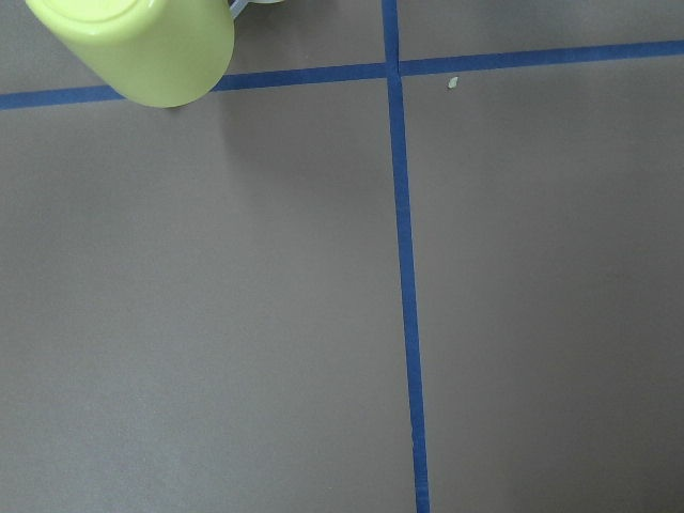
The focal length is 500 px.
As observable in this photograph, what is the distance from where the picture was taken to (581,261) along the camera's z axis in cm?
35.1

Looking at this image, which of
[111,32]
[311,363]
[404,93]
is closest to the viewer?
[111,32]

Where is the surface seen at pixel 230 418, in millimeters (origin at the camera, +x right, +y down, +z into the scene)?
(-82, 116, 362)

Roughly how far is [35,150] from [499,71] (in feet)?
1.046

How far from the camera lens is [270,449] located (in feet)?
1.199

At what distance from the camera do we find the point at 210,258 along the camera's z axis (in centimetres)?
34.8

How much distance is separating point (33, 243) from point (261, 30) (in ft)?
0.703

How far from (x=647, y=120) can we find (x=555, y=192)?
0.079m

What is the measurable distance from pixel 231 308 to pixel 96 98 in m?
0.168

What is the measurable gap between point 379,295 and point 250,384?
113 millimetres

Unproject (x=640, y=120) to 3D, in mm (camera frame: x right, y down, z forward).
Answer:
(205, -96, 340)

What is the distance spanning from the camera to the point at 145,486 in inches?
14.48

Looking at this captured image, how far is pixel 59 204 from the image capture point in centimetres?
34.2

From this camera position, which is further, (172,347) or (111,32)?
(172,347)

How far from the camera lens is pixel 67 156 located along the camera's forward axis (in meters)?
0.338

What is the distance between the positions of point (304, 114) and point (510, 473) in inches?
11.84

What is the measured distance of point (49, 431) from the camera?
36.2 cm

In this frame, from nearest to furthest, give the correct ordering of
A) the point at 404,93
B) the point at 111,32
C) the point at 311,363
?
the point at 111,32, the point at 404,93, the point at 311,363

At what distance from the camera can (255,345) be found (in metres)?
0.356

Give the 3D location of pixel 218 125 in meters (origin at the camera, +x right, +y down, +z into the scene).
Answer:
(-0.084, -0.091, 0.337)

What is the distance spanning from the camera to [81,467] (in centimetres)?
36.5
